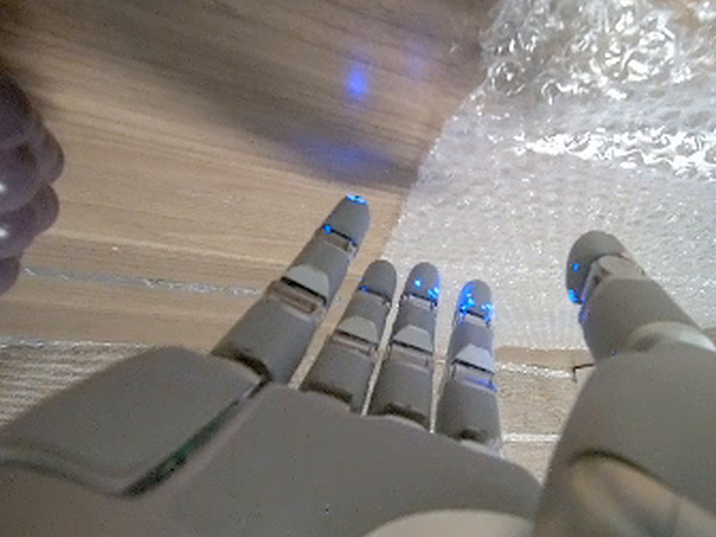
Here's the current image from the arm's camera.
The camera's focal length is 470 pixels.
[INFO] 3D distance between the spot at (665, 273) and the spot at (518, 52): 260 mm
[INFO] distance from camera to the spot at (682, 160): 181 mm
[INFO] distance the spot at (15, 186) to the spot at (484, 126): 137 mm
